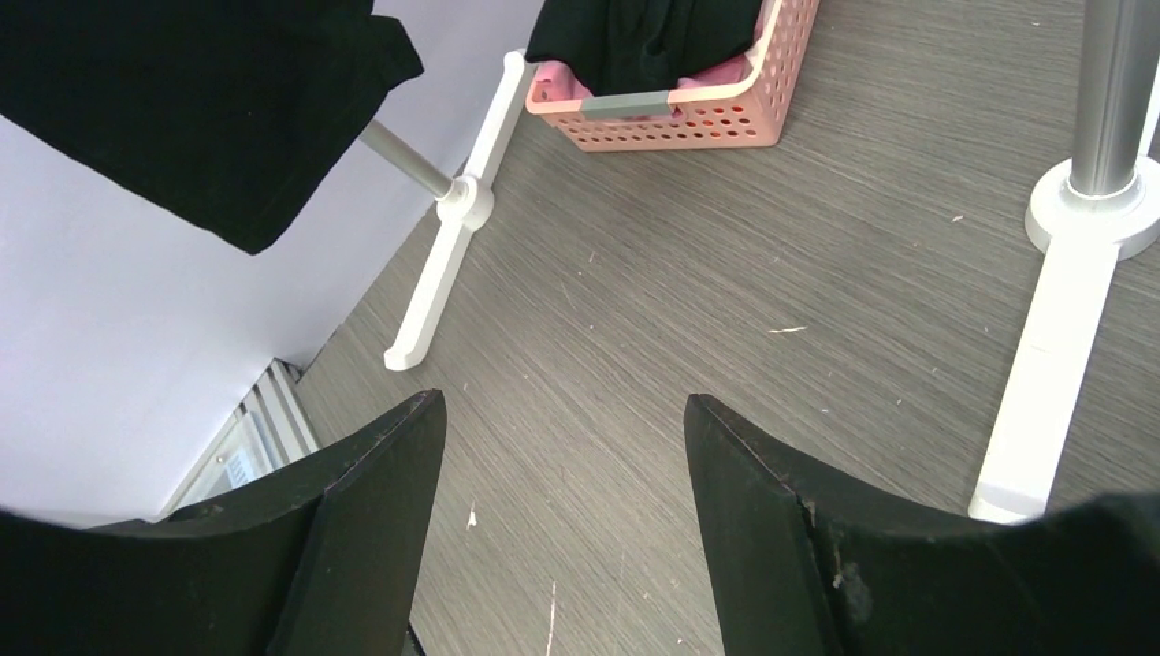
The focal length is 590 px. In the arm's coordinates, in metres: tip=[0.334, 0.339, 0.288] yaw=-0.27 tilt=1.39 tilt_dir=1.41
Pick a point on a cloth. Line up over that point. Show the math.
Cloth: at (634, 44)
Where the gripper would land: (798, 542)
Error right in the image ≈ -0.043 m
Error up in the image ≈ 0.378 m
Image right, in the arm's axes = (cos(yaw), sin(yaw)) = (cos(-0.27), sin(-0.27)) = (0.964, -0.267)
Image up, in the arm's axes = (-sin(yaw), cos(yaw)) = (0.267, 0.964)
Move = error right × image right + error up × image up = -0.043 × (0.964, -0.267) + 0.378 × (0.267, 0.964) = (0.059, 0.376) m
Goal = tip + move = (0.334, 0.339) + (0.059, 0.376) = (0.393, 0.715) m
Length of the move = √(0.059² + 0.376²) = 0.381 m
Lined up before the move (within 0.02 m)? 0.381 ≥ 0.02, so no
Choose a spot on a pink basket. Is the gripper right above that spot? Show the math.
Pink basket: at (731, 115)
Where the gripper would land: (798, 542)
Error right in the image ≈ 0.017 m (measured in the arm's xy plane; from this camera angle, the point appears left of the landing spot)
Error up in the image ≈ 0.292 m
Image right, in the arm's axes = (cos(yaw), sin(yaw)) = (cos(-0.27), sin(-0.27)) = (0.964, -0.267)
Image up, in the arm's axes = (-sin(yaw), cos(yaw)) = (0.267, 0.964)
Move = error right × image right + error up × image up = 0.017 × (0.964, -0.267) + 0.292 × (0.267, 0.964) = (0.094, 0.277) m
Goal = tip + move = (0.334, 0.339) + (0.094, 0.277) = (0.428, 0.616) m
Length of the move = √(0.094² + 0.277²) = 0.293 m
Lined up (within 0.02 m)? 0.293 ≥ 0.02, so no
